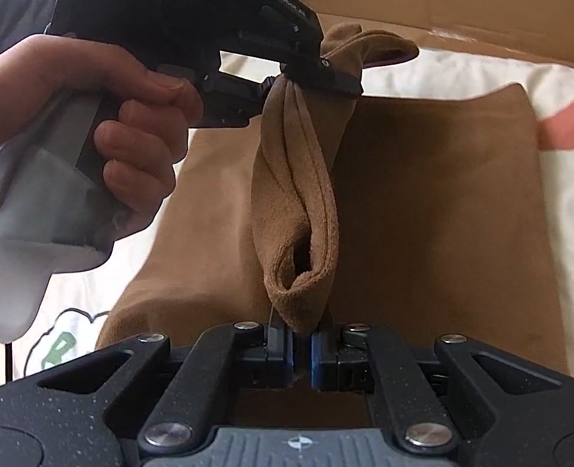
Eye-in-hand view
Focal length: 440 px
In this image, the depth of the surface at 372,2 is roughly 57 cm.
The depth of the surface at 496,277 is 24 cm.
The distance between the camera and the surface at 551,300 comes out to 22 cm.
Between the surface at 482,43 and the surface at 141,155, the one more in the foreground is the surface at 141,155.
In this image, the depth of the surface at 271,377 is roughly 10 cm.
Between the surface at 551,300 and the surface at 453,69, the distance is 28 cm.
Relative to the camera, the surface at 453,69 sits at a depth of 41 cm.
